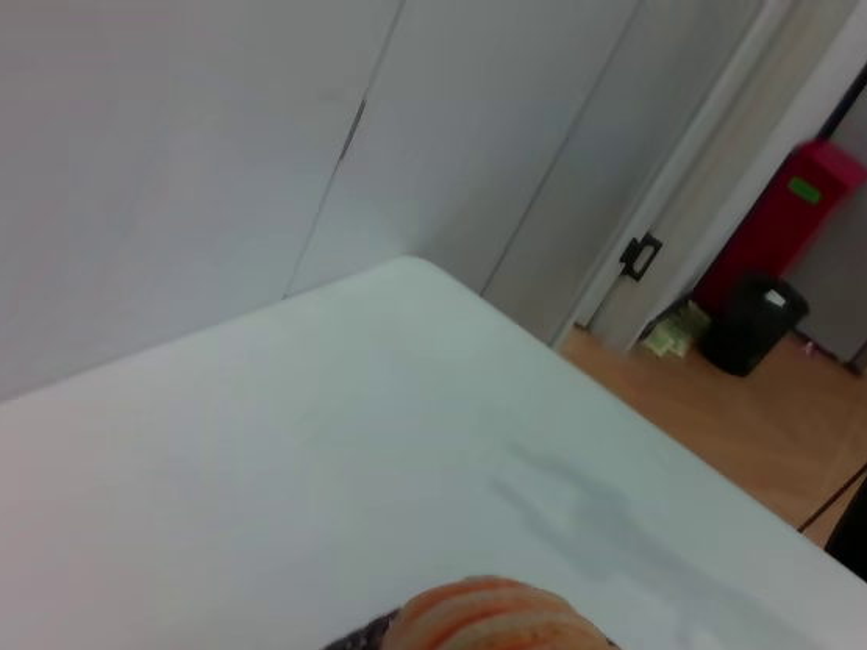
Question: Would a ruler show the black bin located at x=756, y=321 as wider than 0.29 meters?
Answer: No.

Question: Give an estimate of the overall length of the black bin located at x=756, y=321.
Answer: 0.29 meters.

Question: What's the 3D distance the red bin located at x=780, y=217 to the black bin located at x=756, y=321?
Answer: 0.31 meters.

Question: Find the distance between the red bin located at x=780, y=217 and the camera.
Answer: 2.62 meters.

